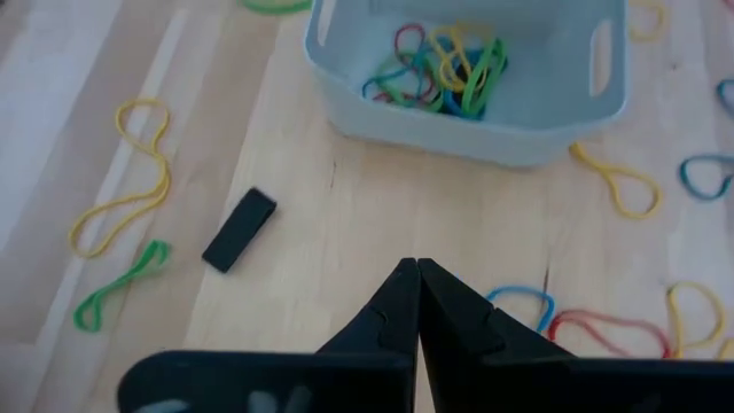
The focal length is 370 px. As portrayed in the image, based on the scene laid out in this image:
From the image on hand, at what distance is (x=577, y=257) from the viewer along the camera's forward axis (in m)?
0.27

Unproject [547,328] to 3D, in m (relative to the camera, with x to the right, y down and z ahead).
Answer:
(0.120, 0.079, 0.249)

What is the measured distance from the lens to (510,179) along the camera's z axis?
28.3 centimetres

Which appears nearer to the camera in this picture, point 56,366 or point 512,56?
point 56,366

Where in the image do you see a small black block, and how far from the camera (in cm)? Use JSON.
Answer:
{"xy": [240, 230], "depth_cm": 25.1}

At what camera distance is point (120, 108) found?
0.951 feet

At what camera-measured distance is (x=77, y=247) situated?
0.26 metres

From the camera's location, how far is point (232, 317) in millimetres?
245

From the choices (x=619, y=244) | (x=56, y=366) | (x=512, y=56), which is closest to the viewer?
(x=56, y=366)

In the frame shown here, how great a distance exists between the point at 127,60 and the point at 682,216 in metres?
0.46

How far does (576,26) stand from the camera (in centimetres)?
27.9

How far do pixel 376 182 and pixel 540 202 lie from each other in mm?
124

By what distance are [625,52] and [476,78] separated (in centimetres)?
9.6

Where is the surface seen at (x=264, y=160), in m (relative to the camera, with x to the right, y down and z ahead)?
(-0.080, -0.039, 0.281)

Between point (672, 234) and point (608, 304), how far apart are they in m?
0.08

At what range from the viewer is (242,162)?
0.28 metres

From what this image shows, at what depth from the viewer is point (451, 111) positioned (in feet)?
0.92

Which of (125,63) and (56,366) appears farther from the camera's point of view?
(125,63)
